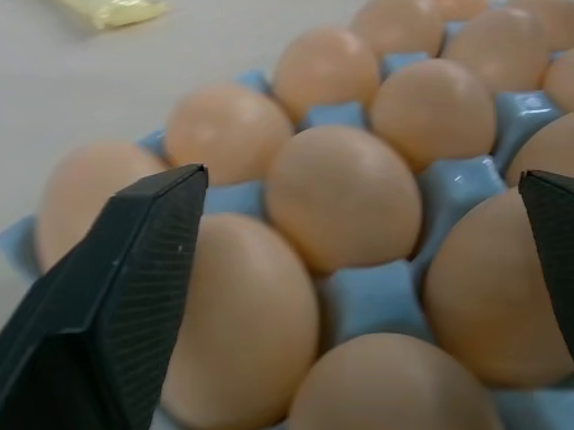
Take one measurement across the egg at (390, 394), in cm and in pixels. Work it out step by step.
Actual size ~ 3.4 cm
Endpoints: (297, 394), (488, 394)
Size in the image = 488 - 297 = 191 px
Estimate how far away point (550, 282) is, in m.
0.09
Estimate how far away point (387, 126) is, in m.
0.16
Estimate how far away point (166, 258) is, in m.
0.08
